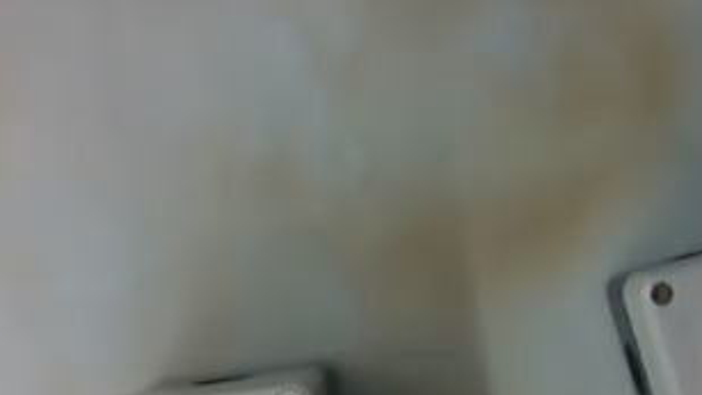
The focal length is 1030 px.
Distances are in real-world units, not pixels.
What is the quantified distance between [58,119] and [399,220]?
0.466ft

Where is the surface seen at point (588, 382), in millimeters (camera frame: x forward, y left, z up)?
(400, -94, -73)

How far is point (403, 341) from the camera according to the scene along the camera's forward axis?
407 millimetres

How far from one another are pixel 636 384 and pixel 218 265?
0.170 metres

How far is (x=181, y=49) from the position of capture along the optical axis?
0.421 metres

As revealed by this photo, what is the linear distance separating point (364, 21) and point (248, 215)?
0.298 feet

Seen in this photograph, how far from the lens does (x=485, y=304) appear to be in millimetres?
406

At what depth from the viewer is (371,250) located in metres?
0.410

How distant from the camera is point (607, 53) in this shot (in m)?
0.410

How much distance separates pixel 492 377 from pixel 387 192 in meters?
0.085

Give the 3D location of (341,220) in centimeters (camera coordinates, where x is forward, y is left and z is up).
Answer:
(41.2, 0.4, -0.9)

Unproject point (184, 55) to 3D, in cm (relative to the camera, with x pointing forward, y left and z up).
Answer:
(42.1, 6.7, 5.7)

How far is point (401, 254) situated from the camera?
16.12 inches

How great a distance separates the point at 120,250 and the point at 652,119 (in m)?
0.218

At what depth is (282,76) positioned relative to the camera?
0.418 metres

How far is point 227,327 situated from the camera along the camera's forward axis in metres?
0.412

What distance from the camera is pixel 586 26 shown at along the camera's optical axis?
0.411 metres

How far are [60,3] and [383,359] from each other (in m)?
0.193
